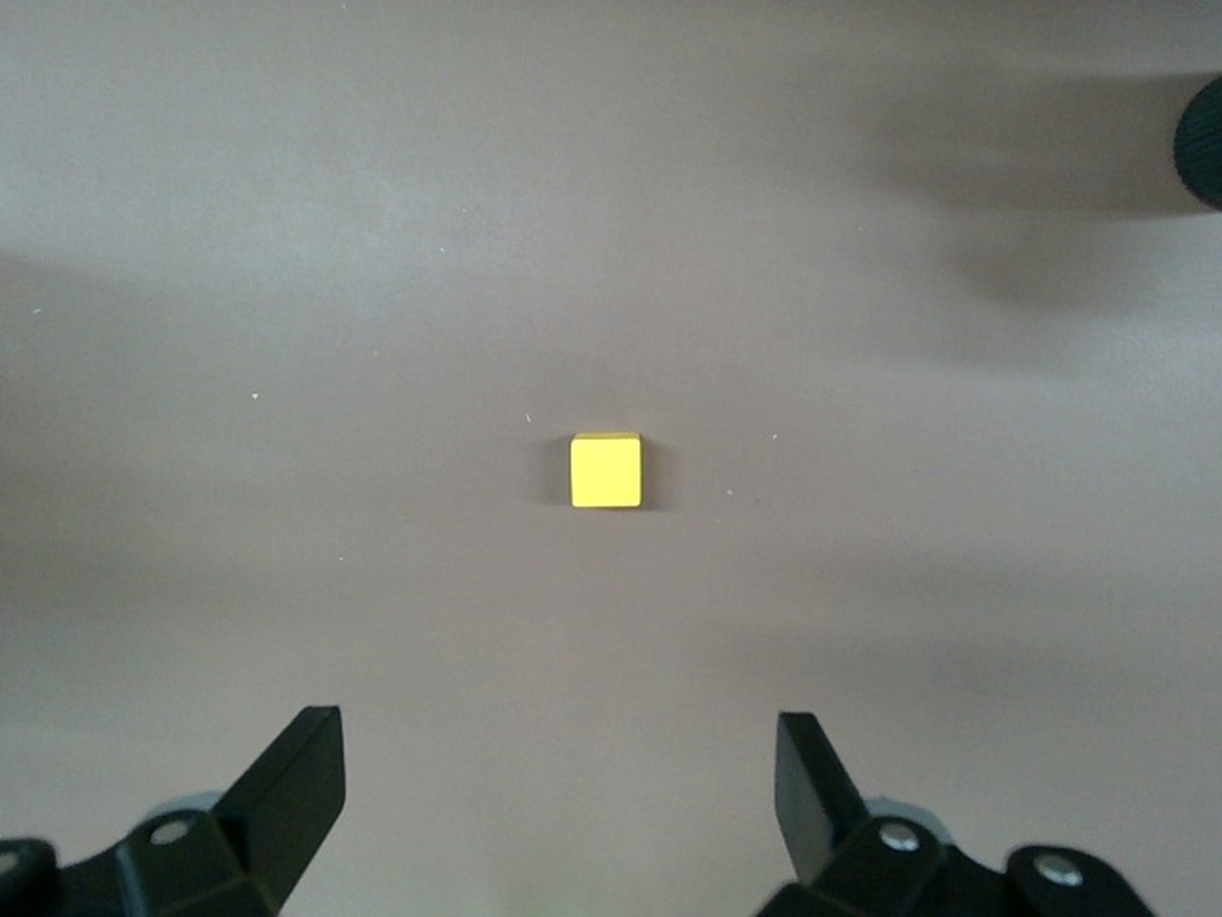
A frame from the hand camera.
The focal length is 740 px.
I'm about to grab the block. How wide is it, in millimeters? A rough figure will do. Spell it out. Forty-nine millimetres
